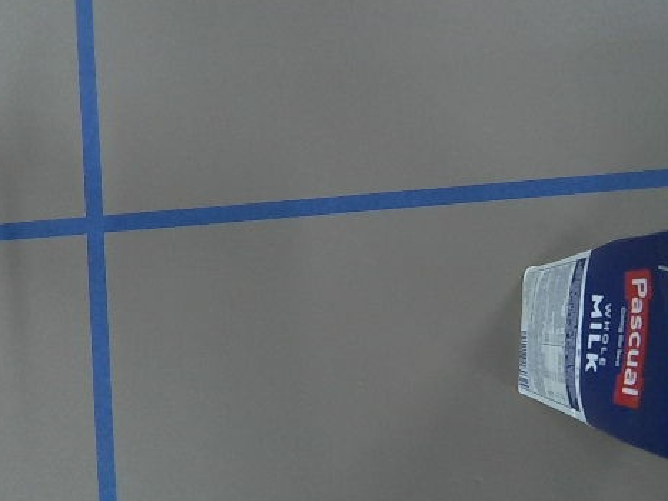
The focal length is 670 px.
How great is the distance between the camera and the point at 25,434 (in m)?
0.378

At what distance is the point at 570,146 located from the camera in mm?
379

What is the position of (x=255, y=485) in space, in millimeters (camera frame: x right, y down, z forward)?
(-44, 131, 370)

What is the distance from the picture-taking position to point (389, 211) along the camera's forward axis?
0.380 m

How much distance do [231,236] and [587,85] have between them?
0.729 feet

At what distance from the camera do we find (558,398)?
294mm

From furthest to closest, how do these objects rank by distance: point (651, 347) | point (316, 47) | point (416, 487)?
point (316, 47) > point (416, 487) > point (651, 347)

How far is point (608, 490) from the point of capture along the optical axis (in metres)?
0.361

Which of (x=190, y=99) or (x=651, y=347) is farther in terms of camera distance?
(x=190, y=99)

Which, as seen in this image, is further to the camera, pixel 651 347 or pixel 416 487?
pixel 416 487

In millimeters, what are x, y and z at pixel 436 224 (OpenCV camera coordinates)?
(59, -15, 378)

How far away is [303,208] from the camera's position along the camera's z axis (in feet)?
1.254

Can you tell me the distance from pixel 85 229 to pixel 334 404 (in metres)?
0.174

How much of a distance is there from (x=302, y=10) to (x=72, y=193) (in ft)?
0.562

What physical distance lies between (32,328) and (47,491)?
9.2 centimetres

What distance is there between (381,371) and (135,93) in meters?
0.215

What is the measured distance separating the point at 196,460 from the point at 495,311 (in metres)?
0.187

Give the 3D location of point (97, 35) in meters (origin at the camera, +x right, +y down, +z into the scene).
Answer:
(-0.139, -0.127, 0.396)

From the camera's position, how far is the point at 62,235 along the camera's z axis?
0.387 m

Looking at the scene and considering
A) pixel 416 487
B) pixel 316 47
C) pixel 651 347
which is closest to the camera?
pixel 651 347

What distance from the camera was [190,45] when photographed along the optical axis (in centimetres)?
39.3

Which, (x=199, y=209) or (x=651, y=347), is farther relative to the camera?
(x=199, y=209)

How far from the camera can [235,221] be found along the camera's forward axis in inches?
15.09
